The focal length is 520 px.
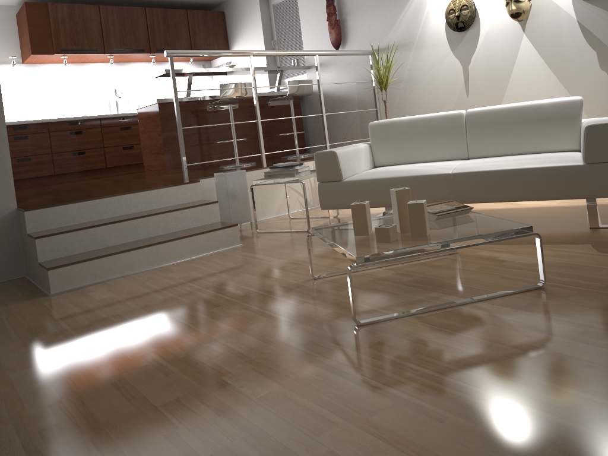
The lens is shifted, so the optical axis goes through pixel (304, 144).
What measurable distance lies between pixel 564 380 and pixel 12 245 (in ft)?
10.8

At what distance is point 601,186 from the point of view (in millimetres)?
2702

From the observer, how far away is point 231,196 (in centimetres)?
404

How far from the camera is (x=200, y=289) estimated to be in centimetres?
260

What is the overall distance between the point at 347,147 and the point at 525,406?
2.44 meters

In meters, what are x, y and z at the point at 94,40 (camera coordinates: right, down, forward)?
(-2.69, -1.34, 6.67)

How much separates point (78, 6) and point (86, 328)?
539 cm

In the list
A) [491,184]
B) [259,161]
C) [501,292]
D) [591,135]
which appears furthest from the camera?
[259,161]

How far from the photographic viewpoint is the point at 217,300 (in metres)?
2.39

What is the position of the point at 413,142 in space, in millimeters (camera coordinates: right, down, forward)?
(795, -19, 3774)

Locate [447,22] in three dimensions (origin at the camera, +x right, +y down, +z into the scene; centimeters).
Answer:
(130, -111, 473)

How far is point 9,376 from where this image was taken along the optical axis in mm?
1807

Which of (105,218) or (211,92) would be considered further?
(211,92)

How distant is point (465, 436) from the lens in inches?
45.7

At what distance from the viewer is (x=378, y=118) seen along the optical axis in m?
5.53

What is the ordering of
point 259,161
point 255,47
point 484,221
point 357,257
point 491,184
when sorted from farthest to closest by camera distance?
point 255,47, point 259,161, point 491,184, point 484,221, point 357,257

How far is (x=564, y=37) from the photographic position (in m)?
3.95

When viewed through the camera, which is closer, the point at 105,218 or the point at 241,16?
the point at 105,218

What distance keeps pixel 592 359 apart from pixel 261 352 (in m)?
0.99

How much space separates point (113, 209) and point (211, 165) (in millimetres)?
2189

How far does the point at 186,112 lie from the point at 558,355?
183 inches

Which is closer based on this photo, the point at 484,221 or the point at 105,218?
the point at 484,221

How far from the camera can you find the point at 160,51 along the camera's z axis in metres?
7.22
